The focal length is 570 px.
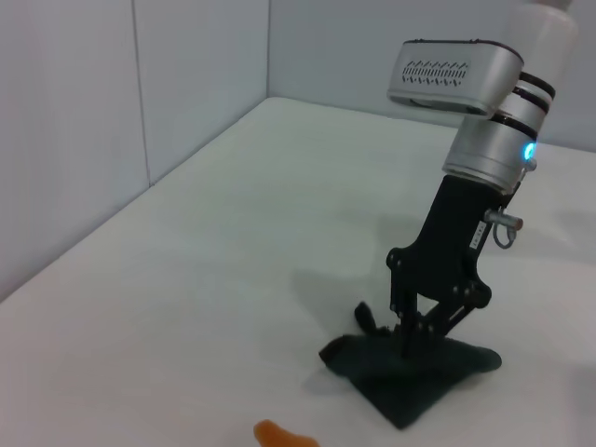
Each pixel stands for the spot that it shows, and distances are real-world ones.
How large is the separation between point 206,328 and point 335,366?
0.123 meters

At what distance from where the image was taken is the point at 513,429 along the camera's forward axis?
0.444 metres

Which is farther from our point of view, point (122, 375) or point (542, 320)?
point (542, 320)

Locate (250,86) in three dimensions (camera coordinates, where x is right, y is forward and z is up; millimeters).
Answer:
(-70, 964, 238)

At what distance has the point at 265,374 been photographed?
1.555 feet

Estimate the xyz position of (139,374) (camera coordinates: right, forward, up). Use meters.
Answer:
(-0.125, 0.466, -0.122)

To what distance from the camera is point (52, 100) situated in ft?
1.753

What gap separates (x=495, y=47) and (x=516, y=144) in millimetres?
80

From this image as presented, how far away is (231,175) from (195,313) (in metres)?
0.283

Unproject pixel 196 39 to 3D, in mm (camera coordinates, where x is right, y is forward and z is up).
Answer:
(-126, 749, 245)

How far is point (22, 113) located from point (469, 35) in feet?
2.179

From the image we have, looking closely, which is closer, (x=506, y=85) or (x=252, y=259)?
(x=506, y=85)

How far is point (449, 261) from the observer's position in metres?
0.429

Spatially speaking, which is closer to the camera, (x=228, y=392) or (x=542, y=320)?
(x=228, y=392)

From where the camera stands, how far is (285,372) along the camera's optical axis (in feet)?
1.570

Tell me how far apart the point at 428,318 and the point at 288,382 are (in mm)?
126

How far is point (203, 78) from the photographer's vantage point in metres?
0.795

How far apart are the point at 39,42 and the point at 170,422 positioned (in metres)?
0.344

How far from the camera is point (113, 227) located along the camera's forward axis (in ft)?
2.110

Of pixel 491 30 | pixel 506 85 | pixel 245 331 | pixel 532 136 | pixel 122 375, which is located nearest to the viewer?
pixel 506 85

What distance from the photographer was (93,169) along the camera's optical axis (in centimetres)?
61.6

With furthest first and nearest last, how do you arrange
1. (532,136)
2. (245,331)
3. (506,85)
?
(245,331) > (532,136) > (506,85)

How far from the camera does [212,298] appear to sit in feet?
1.811
